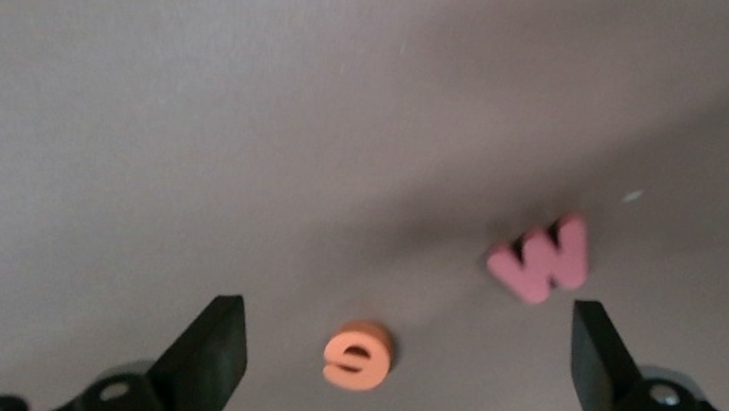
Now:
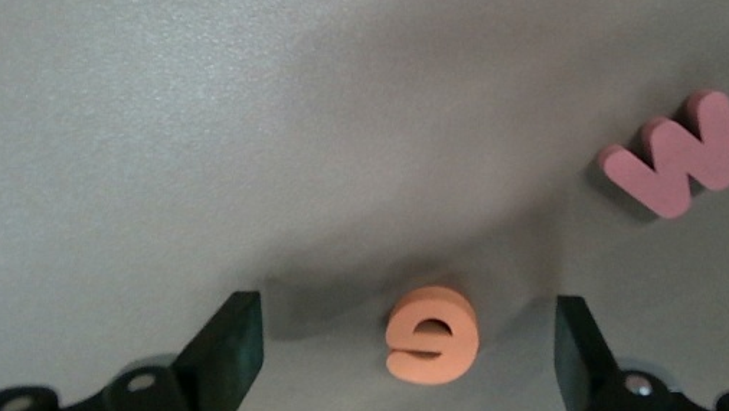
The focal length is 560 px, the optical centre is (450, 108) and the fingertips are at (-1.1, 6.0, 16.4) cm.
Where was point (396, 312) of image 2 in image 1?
[333, 338]
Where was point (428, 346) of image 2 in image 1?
[352, 364]
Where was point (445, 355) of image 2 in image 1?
[363, 372]
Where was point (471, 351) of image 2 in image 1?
[382, 373]
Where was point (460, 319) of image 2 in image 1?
[378, 351]
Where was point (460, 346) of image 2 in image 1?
[374, 369]
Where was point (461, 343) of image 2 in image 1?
[376, 367]
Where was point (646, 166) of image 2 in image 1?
[519, 264]
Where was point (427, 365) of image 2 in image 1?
[349, 376]
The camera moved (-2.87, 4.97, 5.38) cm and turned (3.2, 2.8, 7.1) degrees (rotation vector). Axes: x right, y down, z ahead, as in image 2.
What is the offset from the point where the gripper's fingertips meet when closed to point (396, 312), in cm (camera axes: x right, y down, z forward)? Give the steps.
Same point in image 1: (333, 338)
Lens distortion: small
With the camera's turn undone = (333, 338) rotated by (-3.2, -2.8, -7.1) degrees = (333, 393)
Shift in y = 393 - 312 = 81 px
Pixels from centre = 393 - 108 = 285 px
Depth = (focal length × move down - pixels from centre × move ahead) / shift = (560 × 4.97 - 285 × 5.38) / 81 = (2783.2 - 1533.3) / 81 = 1249.9 / 81 = 15.4 cm
Right of the camera = (x - centre x) × depth / focal length = (396 - 450) × 15.4 / 560 = -1.5 cm
Down from the camera = (y - centre y) × depth / focal length = (312 - 108) × 15.4 / 560 = 5.6 cm
Offset = (right, down, depth) - fingertips = (-1.5, 5.6, 15.4) - (-1.1, 6.0, 16.4) = (-0.4, -0.4, -1.0) cm
Between the fingers? yes
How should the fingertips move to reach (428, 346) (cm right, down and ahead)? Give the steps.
Same point in image 1: (352, 364)
Lens distortion: small
With the camera's turn undone = (352, 364) rotated by (-3.2, -2.8, -7.1) degrees = (356, 418)
Shift in x = 356 - 428 = -72 px
Pixels from centre = 356 - 450 = -94 px
Depth = (focal length × move right - pixels from centre × move ahead) / shift = (560 × (-2.87) - (-94) × 5.38) / (-72) = (-1607.2 - (-505.72)) / (-72) = -1101.48 / (-72) = 15.3 cm
Right of the camera = (x - centre x) × depth / focal length = (428 - 450) × 15.3 / 560 = -0.6 cm
Down from the camera = (y - centre y) × depth / focal length = (346 - 108) × 15.3 / 560 = 6.5 cm
Offset = (right, down, depth) - fingertips = (-0.6, 6.5, 15.3) - (-1.1, 6.0, 16.4) = (0.5, 0.5, -1.1) cm
Between the fingers? yes
